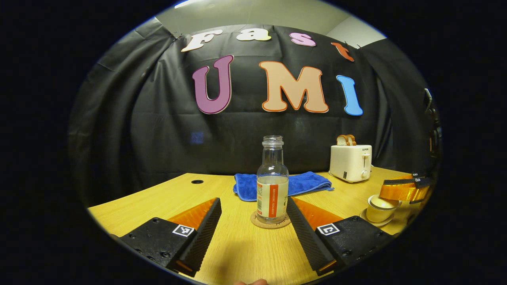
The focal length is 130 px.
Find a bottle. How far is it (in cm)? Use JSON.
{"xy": [273, 171], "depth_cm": 19.8}
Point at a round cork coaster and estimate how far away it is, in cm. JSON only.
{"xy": [266, 226], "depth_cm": 18.8}
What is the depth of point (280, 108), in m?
0.519
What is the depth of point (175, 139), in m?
0.571
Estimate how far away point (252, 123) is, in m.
0.542
